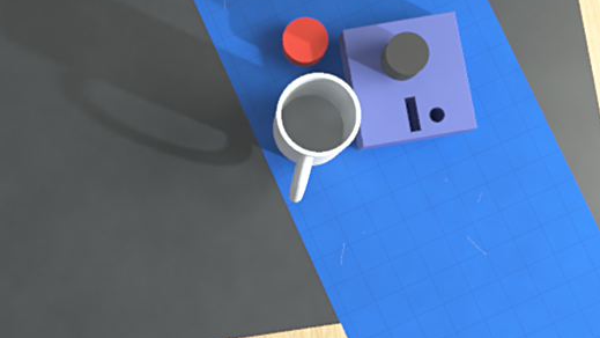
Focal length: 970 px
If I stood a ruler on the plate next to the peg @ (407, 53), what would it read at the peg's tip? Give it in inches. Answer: 1.4
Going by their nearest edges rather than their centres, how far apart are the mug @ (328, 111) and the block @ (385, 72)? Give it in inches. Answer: 0.3
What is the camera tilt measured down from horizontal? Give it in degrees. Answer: 85
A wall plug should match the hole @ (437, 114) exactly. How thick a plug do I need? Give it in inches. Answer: 0.5
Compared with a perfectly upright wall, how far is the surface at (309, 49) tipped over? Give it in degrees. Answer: 90
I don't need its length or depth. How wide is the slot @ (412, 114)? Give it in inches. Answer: 0.4
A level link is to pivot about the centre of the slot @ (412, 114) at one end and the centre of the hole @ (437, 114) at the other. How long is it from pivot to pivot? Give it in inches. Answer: 0.8
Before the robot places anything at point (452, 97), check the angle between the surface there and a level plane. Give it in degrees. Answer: 0
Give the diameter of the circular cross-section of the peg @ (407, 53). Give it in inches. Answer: 1.4
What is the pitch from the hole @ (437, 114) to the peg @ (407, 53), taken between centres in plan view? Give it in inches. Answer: 2.2
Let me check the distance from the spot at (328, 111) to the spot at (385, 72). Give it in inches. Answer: 2.6
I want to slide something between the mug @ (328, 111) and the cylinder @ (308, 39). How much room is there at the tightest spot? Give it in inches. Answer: 0.9
